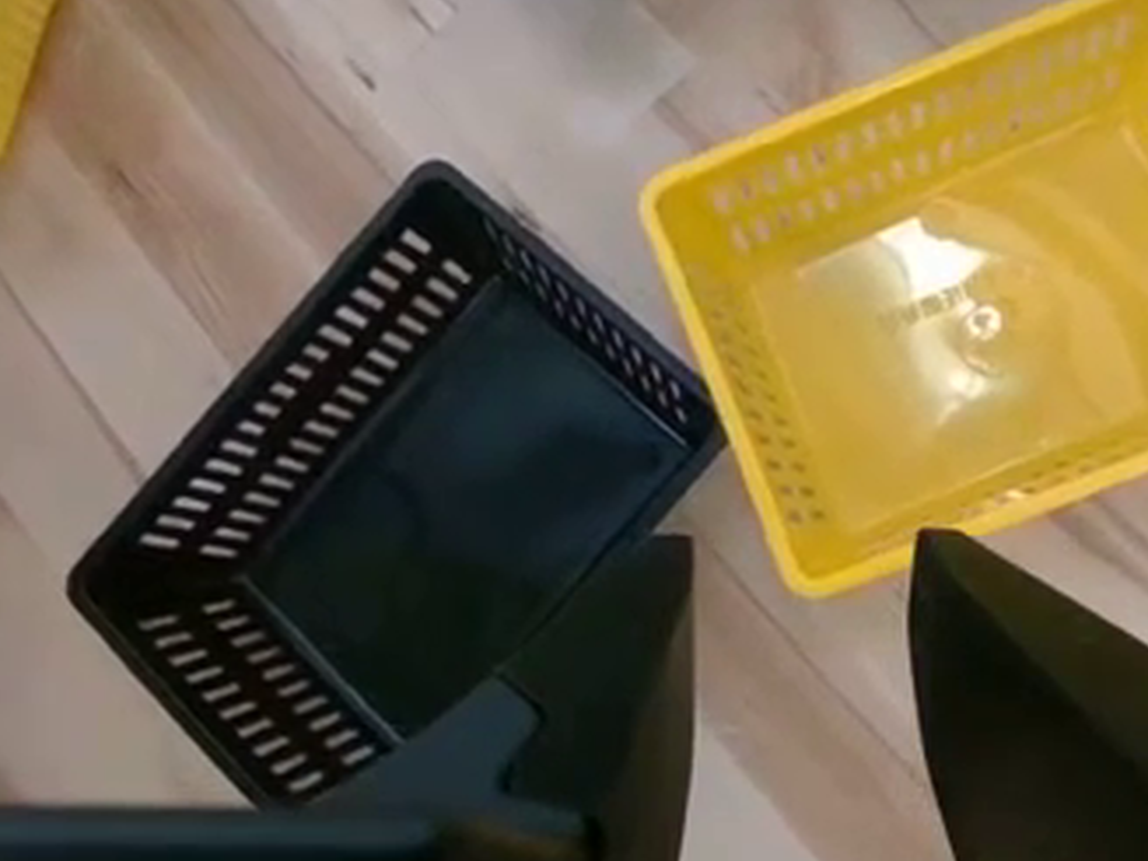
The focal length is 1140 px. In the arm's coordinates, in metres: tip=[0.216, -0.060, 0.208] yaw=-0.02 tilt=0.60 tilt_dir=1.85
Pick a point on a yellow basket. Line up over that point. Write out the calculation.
Yellow basket: pixel (1020, 327)
Spot straight below the gripper: (899, 619)
Gap right in the picture ≈ 0.037 m
Gap up in the picture ≈ 0.083 m
Picture right, in the arm's axes = (cos(yaw), sin(yaw)) = (cos(-0.02), sin(-0.02)) = (1.000, -0.020)
Picture up, in the arm's axes = (-sin(yaw), cos(yaw)) = (0.020, 1.000)
Move = gap right · picture right + gap up · picture up = 0.037 · (1.000, -0.020) + 0.083 · (0.020, 1.000) = (0.039, 0.082) m
Goal = tip + move = (0.216, -0.060) + (0.039, 0.082) = (0.255, 0.022) m
Length of the move = √(0.039² + 0.082²) = 0.091 m
Lined up before the move (within 0.02 m)? 0.091 ≥ 0.02, so no
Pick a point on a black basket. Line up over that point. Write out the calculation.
Black basket: pixel (407, 509)
Spot straight below the gripper: (899, 619)
Gap right in the picture ≈ -0.146 m
Gap up in the picture ≈ 0.034 m
Picture right, in the arm's axes = (cos(yaw), sin(yaw)) = (cos(-0.02), sin(-0.02)) = (1.000, -0.020)
Picture up, in the arm's axes = (-sin(yaw), cos(yaw)) = (0.020, 1.000)
Move = gap right · picture right + gap up · picture up = -0.146 · (1.000, -0.020) + 0.034 · (0.020, 1.000) = (-0.145, 0.037) m
Goal = tip + move = (0.216, -0.060) + (-0.145, 0.037) = (0.071, -0.023) m
Length of the move = √((-0.145)² + 0.037²) = 0.150 m
Lined up before the move (within 0.02 m)? 0.150 ≥ 0.02, so no
